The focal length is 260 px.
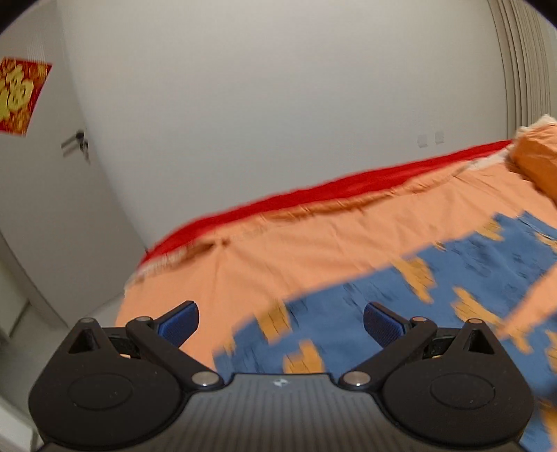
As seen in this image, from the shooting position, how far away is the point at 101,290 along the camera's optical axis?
1322 mm

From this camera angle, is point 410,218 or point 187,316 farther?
point 410,218

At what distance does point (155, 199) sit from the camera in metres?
1.352

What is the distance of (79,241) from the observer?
1158 mm

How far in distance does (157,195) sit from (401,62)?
5.326 feet

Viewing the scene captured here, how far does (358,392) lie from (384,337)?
5.7cm

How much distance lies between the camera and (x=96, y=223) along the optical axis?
1200 millimetres

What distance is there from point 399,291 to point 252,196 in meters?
1.215

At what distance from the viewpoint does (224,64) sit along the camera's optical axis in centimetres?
105.4

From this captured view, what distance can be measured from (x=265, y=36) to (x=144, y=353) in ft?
4.629

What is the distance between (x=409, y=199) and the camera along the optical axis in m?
0.483

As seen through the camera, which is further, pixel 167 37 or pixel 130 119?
pixel 130 119

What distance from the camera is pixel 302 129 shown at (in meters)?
1.283

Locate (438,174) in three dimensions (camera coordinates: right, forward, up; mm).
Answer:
(384, 535, 160)

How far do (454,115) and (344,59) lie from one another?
0.871 meters

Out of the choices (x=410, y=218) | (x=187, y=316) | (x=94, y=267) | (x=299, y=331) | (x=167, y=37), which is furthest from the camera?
(x=94, y=267)

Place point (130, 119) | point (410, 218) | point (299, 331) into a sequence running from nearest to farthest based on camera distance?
1. point (299, 331)
2. point (410, 218)
3. point (130, 119)

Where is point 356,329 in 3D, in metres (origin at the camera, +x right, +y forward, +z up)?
(0.086, 0.274, -0.101)

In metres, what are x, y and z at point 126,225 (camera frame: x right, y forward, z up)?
(-0.920, 1.346, 0.086)

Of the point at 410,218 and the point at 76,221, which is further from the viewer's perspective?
the point at 76,221

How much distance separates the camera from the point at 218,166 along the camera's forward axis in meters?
1.321

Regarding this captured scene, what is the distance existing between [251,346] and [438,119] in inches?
68.53

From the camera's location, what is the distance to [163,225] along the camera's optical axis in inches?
56.90
